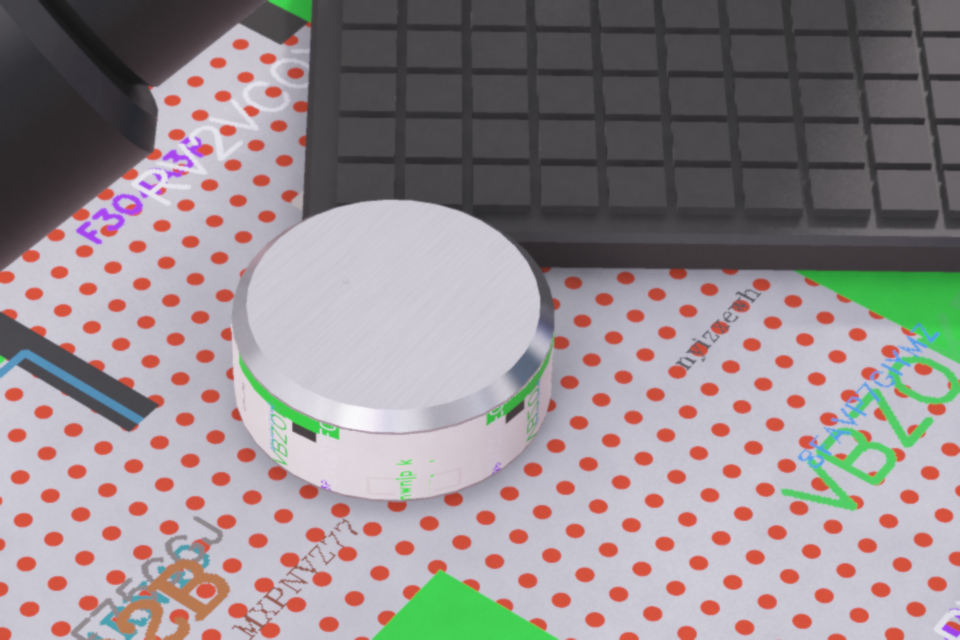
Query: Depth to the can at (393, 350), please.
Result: 84.6cm
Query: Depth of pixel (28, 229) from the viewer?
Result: 53.8cm
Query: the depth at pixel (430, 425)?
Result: 83.2cm
